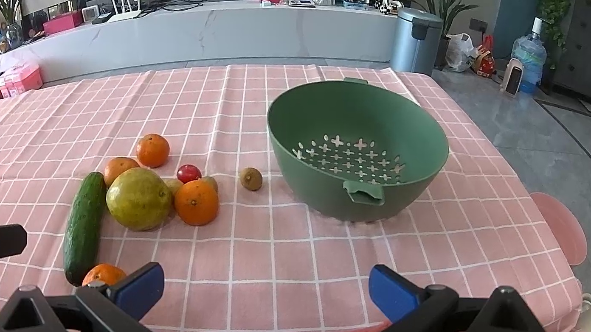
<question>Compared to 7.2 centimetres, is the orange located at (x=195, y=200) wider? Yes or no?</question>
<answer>no</answer>
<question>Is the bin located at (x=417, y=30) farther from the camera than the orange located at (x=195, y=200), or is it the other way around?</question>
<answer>the bin</answer>
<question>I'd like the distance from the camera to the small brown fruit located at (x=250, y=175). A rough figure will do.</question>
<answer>approx. 34 centimetres</answer>
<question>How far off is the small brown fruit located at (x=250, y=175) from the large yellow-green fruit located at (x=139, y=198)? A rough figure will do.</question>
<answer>approx. 12 centimetres</answer>
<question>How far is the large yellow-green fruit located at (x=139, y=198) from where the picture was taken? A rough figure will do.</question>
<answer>approx. 27 centimetres</answer>
